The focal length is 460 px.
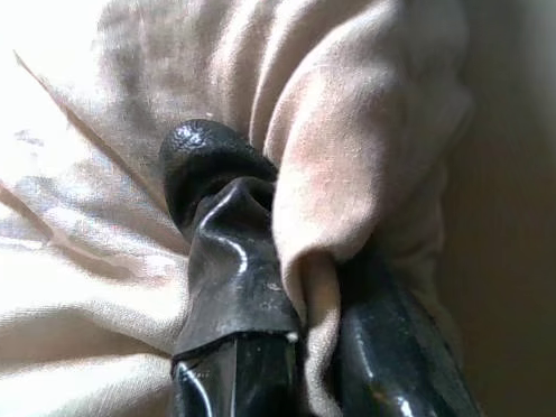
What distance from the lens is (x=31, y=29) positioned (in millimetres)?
116

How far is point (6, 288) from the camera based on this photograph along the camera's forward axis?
98 mm

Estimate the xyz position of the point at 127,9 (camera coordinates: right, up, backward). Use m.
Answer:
(-0.035, 0.046, -0.103)

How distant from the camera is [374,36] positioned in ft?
0.248

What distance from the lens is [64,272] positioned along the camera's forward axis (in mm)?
101

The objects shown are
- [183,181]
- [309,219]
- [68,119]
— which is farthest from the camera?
[68,119]

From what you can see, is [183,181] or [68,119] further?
[68,119]

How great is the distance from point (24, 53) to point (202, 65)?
2.05 inches

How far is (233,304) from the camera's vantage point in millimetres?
61

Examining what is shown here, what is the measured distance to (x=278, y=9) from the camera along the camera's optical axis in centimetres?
8.8

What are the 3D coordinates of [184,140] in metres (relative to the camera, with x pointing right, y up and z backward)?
(-0.018, 0.013, -0.086)

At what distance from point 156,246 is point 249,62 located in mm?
44

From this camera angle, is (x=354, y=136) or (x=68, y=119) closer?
(x=354, y=136)

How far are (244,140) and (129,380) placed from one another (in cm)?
4.9

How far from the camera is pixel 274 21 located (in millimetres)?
88

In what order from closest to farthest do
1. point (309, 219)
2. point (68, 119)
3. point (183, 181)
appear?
point (309, 219) < point (183, 181) < point (68, 119)

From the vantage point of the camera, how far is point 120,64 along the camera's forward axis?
10.2 cm

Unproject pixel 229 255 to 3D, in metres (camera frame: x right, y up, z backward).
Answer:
(-0.007, -0.007, -0.067)

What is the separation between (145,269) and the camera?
9.8 cm

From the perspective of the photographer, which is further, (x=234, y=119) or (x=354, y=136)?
(x=234, y=119)

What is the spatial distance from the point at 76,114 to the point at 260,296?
69mm

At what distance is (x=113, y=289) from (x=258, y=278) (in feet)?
0.154
